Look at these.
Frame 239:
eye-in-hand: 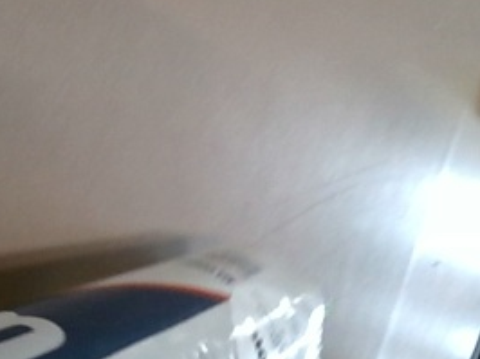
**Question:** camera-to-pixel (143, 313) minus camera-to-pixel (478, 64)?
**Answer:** -53.9 cm

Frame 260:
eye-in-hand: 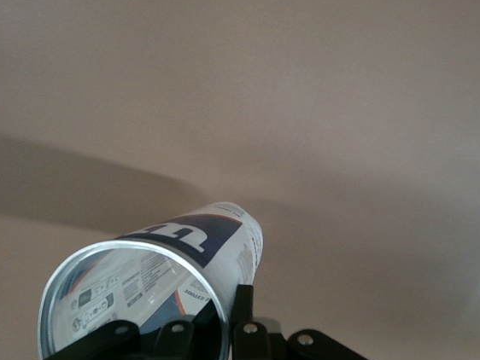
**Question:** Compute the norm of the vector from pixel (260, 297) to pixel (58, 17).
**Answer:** 38.2 cm

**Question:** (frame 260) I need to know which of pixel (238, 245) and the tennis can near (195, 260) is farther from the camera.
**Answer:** pixel (238, 245)

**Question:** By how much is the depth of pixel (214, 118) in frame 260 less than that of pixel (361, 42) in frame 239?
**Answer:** 7.8 cm

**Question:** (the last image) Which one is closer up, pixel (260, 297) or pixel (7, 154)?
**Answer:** pixel (7, 154)

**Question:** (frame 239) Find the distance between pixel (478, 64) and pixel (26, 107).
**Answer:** 61.1 cm

